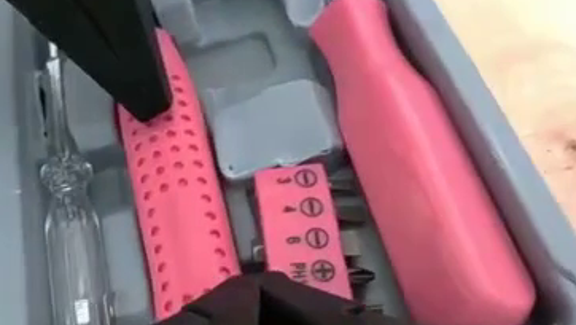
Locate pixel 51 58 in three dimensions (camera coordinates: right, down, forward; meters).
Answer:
(-0.077, -0.034, 0.162)

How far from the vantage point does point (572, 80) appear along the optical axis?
0.437 feet

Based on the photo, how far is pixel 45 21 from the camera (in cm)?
13.0

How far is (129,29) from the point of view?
0.444 ft

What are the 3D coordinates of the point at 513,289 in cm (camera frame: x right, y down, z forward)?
(4.4, 2.6, 10.9)

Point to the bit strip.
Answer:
(304, 233)

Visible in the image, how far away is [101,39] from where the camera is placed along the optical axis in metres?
0.134

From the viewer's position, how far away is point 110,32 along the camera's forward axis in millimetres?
135

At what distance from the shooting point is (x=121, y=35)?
13.6cm

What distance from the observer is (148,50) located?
0.138 metres

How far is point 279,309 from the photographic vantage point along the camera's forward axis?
7.8 centimetres
